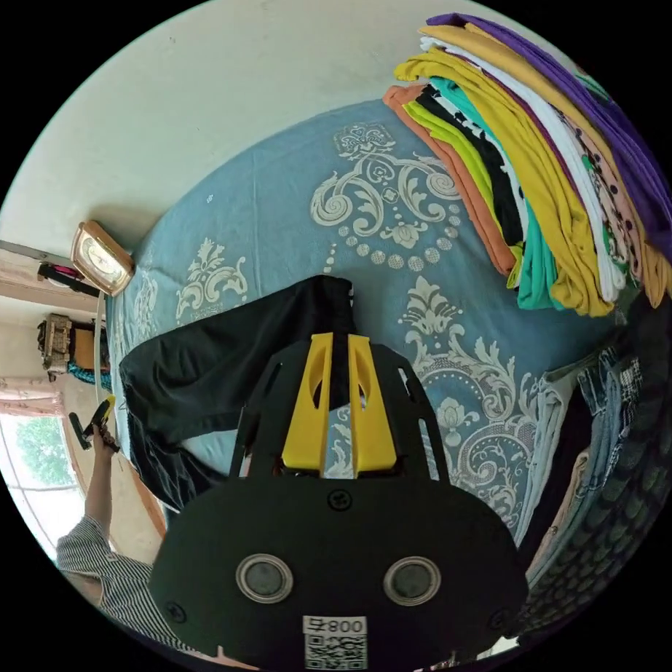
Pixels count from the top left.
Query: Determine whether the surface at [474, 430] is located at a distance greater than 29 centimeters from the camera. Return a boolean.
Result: False
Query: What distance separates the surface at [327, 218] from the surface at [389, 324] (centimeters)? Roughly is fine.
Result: 17 centimeters
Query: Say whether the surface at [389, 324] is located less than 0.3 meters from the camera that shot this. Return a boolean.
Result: True
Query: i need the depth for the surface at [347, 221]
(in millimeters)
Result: Approximately 240 millimeters.
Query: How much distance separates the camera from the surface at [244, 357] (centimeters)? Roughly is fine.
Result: Its depth is about 26 centimeters.
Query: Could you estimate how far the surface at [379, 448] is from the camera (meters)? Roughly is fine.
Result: Roughly 0.06 meters from the viewpoint.
